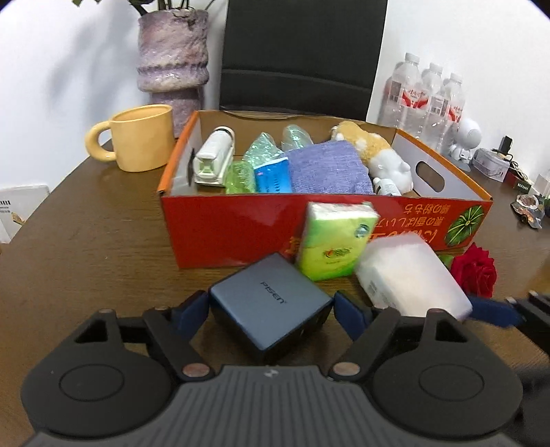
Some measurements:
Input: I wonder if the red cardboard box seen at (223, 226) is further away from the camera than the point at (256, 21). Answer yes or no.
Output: No.
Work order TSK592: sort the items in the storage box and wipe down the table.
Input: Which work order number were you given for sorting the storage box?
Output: The work order number is TSK592.
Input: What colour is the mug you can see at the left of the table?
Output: The mug is yellow.
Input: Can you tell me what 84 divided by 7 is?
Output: 84 divided by 7 is 12.
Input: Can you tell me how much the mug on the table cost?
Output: No, I can't tell its price from the photo.
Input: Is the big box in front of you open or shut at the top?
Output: Open at the top.
